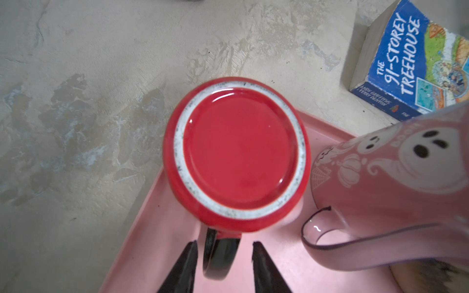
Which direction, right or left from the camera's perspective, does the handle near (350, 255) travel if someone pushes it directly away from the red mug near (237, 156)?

right

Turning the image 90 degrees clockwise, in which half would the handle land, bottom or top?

bottom

